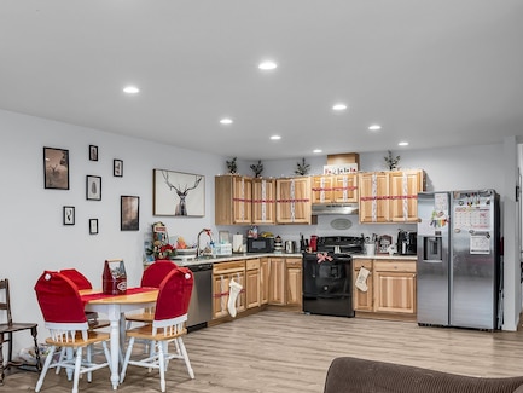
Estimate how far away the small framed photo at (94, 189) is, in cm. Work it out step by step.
Opposite edges: (93, 175), (93, 201)
True size ~ 30.2 cm
Apparent size = 201 - 175 = 26 px
Focal length ~ 540 px
Distance from the camera = focal length * true size / apparent size = 540 * 30.2 / 26 = 627.2 cm
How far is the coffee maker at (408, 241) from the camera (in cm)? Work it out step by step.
Opposite edges: (406, 230), (406, 255)
True size ~ 37.2 cm
Apparent size = 255 - 230 = 25 px
Distance from the camera = focal length * true size / apparent size = 540 * 37.2 / 25 = 803.5 cm
